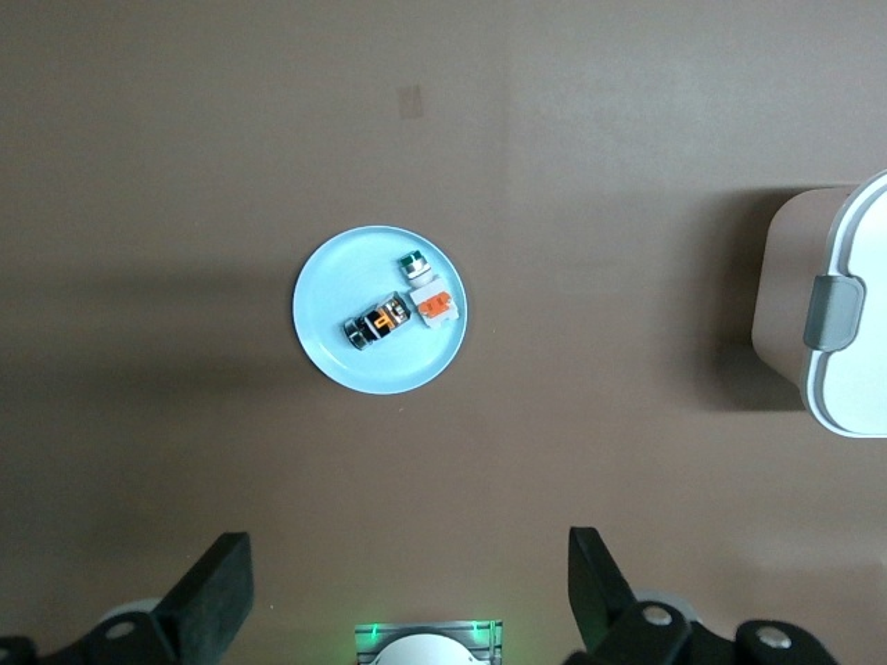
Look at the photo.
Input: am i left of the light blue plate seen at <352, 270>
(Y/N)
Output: N
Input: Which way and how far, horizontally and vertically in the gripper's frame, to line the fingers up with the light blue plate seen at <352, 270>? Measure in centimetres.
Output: left 9.2 centimetres and up 9.8 centimetres
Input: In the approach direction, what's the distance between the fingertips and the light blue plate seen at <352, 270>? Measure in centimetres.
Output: 41.7 centimetres
